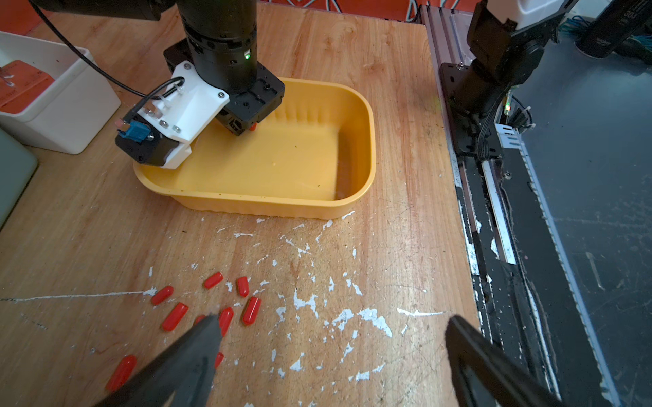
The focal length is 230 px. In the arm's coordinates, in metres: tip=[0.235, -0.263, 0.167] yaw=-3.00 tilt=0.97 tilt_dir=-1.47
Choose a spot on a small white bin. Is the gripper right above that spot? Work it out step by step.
Small white bin: at (64, 117)
Going straight down, the gripper lands at: (320, 328)
Offset right in the image ≈ -0.302 m
Offset up in the image ≈ 0.200 m
Image right, in the arm's axes = (cos(yaw), sin(yaw)) = (cos(-3.00), sin(-3.00)) = (-0.990, -0.141)
Image up, in the arm's axes = (-sin(yaw), cos(yaw)) = (0.141, -0.990)
Move = offset right * image right + offset up * image up = -0.302 * (-0.990, -0.141) + 0.200 * (0.141, -0.990) = (0.327, -0.155) m
Goal = tip + move = (0.235, -0.263) + (0.327, -0.155) = (0.562, -0.418) m
Distance to move = sqrt(0.327^2 + (-0.155)^2) = 0.362 m
Lined up (within 0.02 m)? 0.362 >= 0.02, so no
